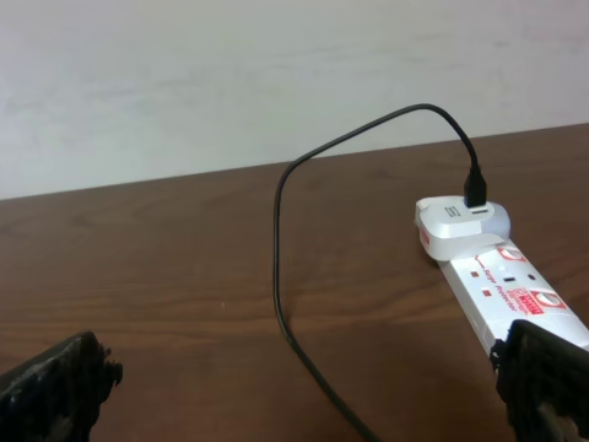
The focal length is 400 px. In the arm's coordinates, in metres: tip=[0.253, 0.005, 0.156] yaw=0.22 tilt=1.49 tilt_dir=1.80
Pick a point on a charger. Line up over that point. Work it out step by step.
Charger: at (450, 228)
Going straight down, the gripper lands: below the image
Gap right in the image ≈ 0.111 m
Gap up in the image ≈ 0.211 m
Image right, in the arm's axes = (cos(yaw), sin(yaw)) = (cos(0.22), sin(0.22)) = (0.976, 0.218)
Image up, in the arm's axes = (-sin(yaw), cos(yaw)) = (-0.218, 0.976)
Move = gap right × image right + gap up × image up = 0.111 × (0.976, 0.218) + 0.211 × (-0.218, 0.976) = (0.062, 0.230) m
New position = tip + move = (0.253, 0.005) + (0.062, 0.230) = (0.315, 0.235) m
Length of the move = √(0.062² + 0.230²) = 0.238 m
Lined up to begin with (within 0.02 m)? 0.238 ≥ 0.02, so no
